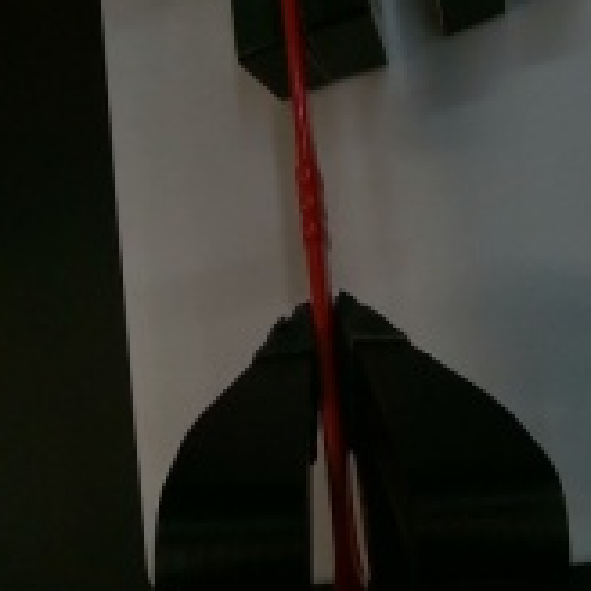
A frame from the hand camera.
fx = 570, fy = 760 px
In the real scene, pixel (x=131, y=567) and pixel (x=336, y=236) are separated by 127 millimetres, point to point.
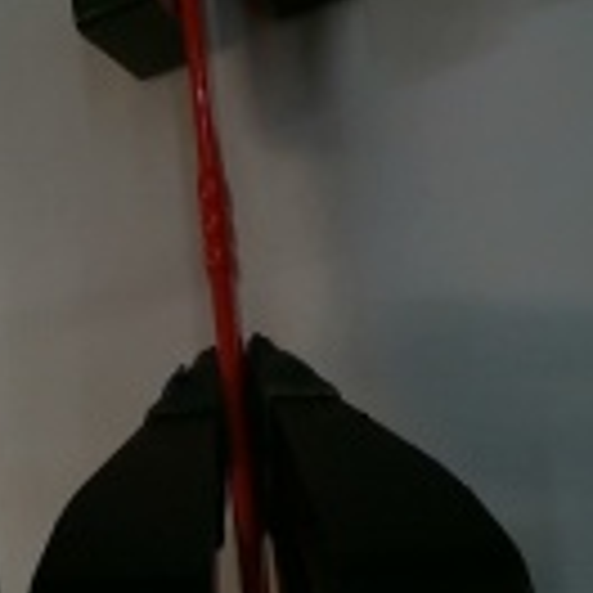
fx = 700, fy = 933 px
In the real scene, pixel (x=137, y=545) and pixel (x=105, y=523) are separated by 5 millimetres, point to point.
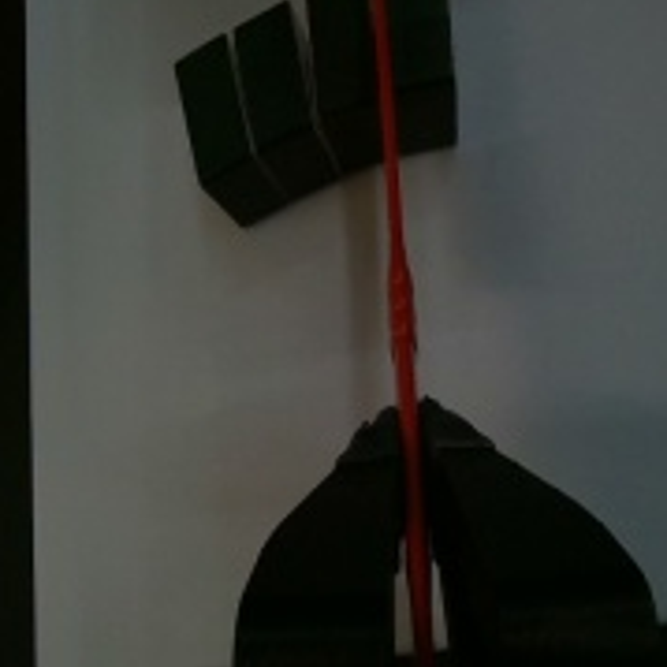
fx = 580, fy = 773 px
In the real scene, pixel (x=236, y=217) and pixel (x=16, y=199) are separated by 109 millimetres, point to point.
